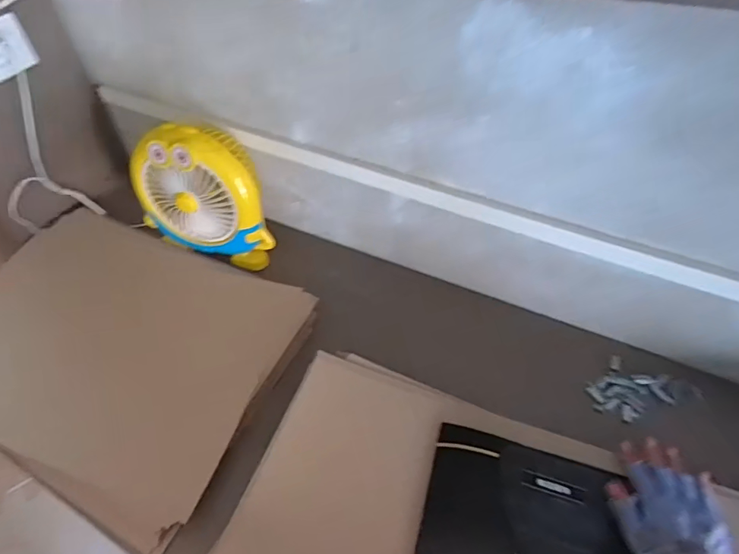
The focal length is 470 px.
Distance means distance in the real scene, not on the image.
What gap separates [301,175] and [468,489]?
1.913ft

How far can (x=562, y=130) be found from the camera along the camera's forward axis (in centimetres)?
63.0

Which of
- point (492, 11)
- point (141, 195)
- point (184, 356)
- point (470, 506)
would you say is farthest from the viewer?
point (141, 195)

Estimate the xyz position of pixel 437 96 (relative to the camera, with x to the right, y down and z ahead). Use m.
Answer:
(0.087, -0.239, 0.638)

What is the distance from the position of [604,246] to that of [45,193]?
96.1cm

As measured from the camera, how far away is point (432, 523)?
0.582 metres

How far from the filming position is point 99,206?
0.960 m

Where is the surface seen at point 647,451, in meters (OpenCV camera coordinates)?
(0.335, 0.214, 0.613)

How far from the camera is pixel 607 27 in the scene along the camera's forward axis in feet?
1.664

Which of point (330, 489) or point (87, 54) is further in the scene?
point (87, 54)

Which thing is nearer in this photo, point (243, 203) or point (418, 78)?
point (418, 78)

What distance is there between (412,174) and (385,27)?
0.720ft

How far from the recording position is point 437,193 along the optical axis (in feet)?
2.472

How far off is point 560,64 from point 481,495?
520 mm

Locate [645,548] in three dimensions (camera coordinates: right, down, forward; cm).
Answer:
(28.6, 28.4, 52.6)

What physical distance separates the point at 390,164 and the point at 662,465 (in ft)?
1.761

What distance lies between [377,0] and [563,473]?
2.028 ft

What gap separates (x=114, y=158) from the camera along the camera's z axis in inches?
38.84

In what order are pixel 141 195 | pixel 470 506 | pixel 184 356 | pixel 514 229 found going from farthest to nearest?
pixel 141 195, pixel 514 229, pixel 184 356, pixel 470 506

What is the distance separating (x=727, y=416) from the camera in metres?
0.686

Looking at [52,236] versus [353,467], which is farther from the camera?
[52,236]

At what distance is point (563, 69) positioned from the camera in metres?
0.560

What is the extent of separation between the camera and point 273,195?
0.919 metres
